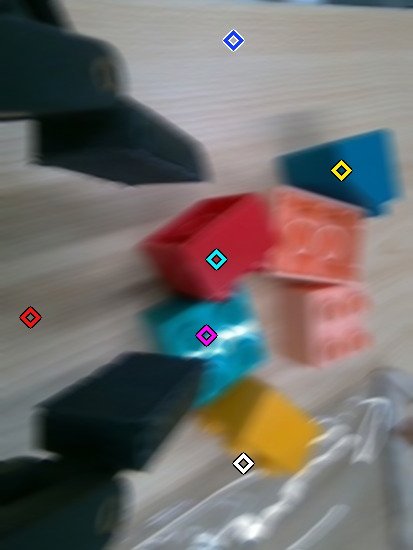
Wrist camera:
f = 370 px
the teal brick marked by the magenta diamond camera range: 12.0cm.
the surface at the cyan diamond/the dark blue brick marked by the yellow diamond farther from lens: The dark blue brick marked by the yellow diamond.
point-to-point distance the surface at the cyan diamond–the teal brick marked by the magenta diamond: 2.6cm.
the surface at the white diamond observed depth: 16.2cm.
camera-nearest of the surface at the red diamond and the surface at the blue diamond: The surface at the red diamond.
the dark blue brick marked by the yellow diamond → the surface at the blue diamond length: 6.8cm.
